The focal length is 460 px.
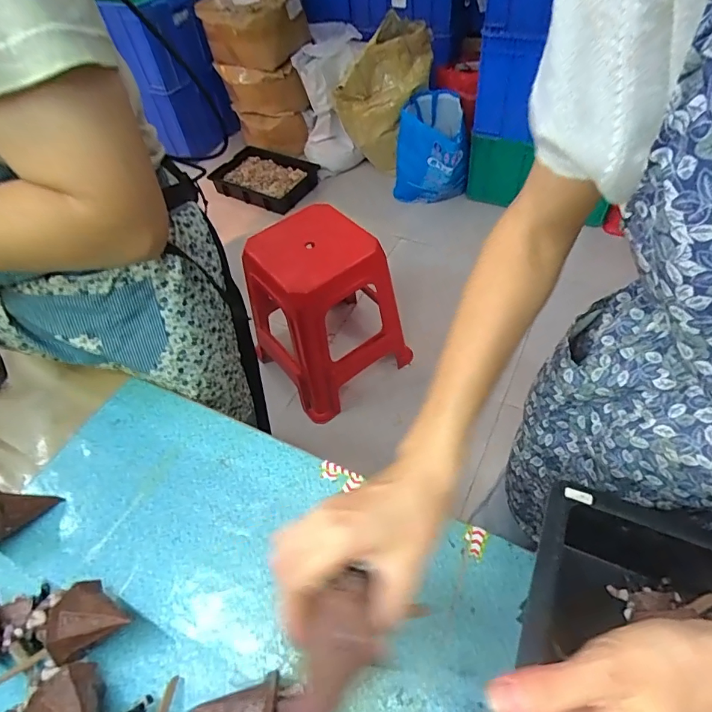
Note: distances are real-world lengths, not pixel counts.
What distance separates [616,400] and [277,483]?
14.12 inches

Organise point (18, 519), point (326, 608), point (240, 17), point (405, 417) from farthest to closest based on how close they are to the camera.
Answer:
point (240, 17) > point (405, 417) > point (18, 519) > point (326, 608)

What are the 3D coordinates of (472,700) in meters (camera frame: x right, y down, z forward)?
(0.098, 0.289, 0.386)

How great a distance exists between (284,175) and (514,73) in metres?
0.949

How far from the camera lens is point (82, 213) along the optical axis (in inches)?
13.77

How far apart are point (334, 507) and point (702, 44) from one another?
290 mm

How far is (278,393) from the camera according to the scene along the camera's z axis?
1.425m

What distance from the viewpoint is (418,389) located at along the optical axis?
1.444m

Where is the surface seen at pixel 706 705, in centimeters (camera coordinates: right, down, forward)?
(15.1, 15.0, 19.7)

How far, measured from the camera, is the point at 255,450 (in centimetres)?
54.2

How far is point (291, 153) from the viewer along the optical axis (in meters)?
2.047

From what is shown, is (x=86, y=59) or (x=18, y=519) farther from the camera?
(x=18, y=519)

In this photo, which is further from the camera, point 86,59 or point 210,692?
point 210,692

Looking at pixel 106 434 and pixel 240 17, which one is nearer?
pixel 106 434

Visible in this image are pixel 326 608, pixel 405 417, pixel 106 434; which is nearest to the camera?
pixel 326 608

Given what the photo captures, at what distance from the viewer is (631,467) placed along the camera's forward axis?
1.365 feet

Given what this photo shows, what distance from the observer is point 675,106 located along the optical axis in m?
0.208

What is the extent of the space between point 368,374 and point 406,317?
391 mm

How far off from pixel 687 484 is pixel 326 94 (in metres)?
1.845

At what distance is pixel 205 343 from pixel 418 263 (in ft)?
4.269

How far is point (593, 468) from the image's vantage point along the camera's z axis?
1.540 ft

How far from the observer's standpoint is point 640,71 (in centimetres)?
22.2

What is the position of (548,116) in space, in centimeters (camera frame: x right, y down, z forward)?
(10.5, -13.1, 25.1)
